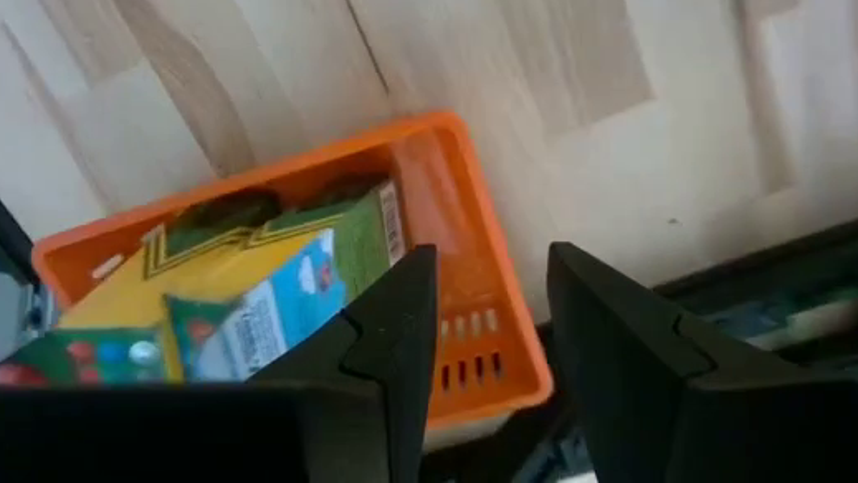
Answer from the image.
Question: Ignoring left-right and up-down, how far ahead of the fingers along the gripper's pointing direction is the orange tray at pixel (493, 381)?
Answer: About 6.9 cm, forward only.

Question: In this wrist-cam shot, should you move up or down to point straight at the orange tray?
Answer: Move the hand down.

